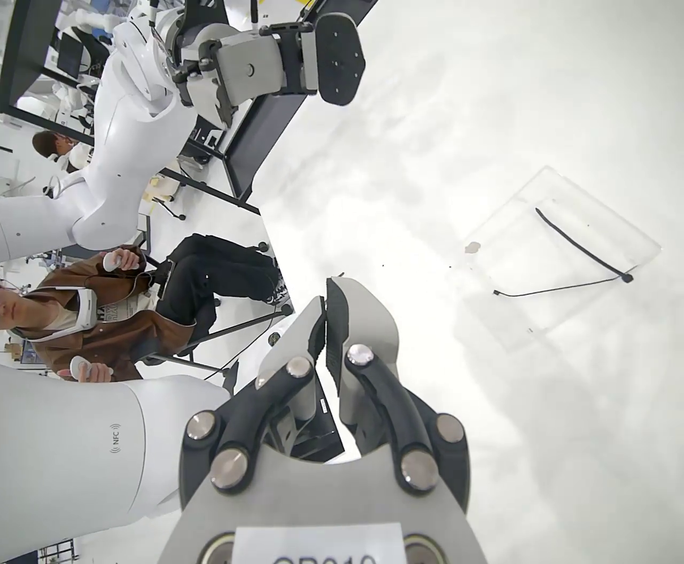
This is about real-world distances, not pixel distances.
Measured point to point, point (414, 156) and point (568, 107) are 14.8 centimeters apart.
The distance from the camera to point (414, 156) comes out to 30.0 centimeters.
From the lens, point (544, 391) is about 19.3 centimeters away.
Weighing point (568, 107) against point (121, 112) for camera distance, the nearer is point (568, 107).
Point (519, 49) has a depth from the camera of 23.8 centimeters.
